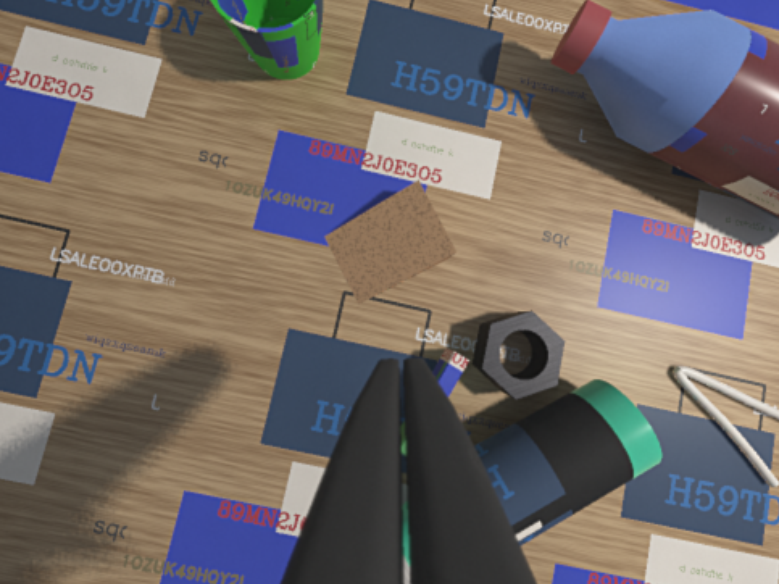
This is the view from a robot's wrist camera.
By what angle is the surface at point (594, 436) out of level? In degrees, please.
27°.

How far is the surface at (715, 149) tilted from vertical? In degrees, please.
19°.

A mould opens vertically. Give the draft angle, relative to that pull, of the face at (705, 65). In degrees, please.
68°.

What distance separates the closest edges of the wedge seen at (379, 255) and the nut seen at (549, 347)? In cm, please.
4.0 cm.

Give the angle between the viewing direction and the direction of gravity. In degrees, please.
5°.

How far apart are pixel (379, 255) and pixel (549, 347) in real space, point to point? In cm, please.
9.7 cm.

